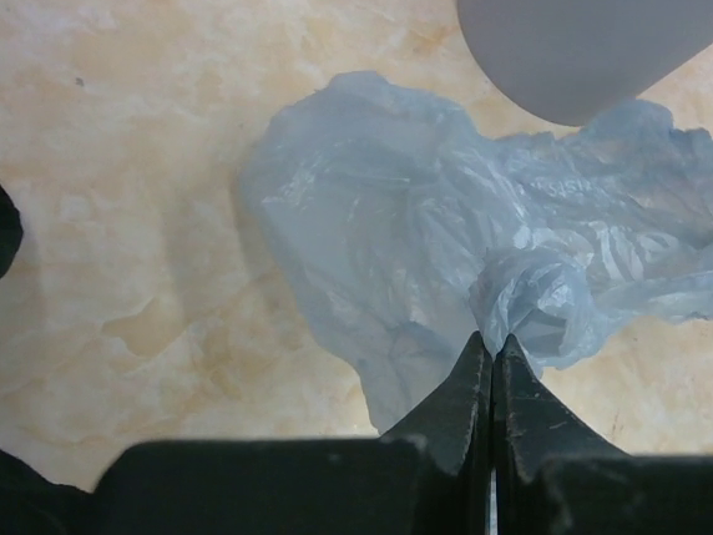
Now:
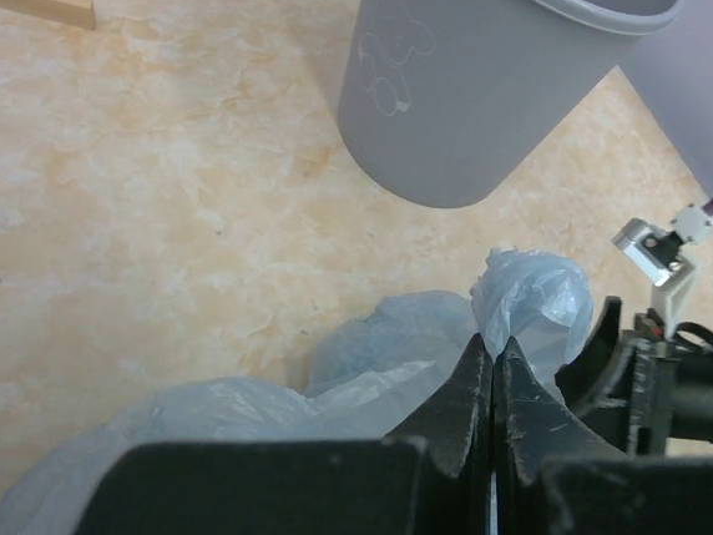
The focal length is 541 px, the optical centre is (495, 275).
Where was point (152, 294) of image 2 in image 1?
[238, 139]
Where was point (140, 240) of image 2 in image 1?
[233, 77]
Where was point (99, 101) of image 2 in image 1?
out of view
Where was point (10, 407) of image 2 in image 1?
[75, 222]
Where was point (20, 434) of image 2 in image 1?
[81, 254]
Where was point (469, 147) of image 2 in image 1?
[610, 48]
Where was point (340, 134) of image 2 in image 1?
[458, 17]
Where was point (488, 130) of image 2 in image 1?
[641, 28]
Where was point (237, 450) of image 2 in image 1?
on the gripper
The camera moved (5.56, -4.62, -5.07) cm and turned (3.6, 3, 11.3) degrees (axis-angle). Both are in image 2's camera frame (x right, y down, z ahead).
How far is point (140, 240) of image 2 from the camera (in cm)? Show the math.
In image 1: (233, 77)
Lens distortion: small
Corrected for the turn = (233, 77) rotated by (-3.6, -3, -11.3) degrees = (171, 167)
Parallax in y = 167 - 240 = -73 px
Pixels from centre = 167 - 275 = -108 px
Depth = (focal length * move down - pixels from centre * move ahead) / parallax = (541 * (-4.62) - (-108) * (-5.07)) / (-73) = (-2499.42 - 547.56) / (-73) = -3046.98 / (-73) = 41.7 cm
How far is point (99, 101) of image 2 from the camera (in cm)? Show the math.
In image 1: out of view, so can't triangulate
Depth ~ 44.7 cm
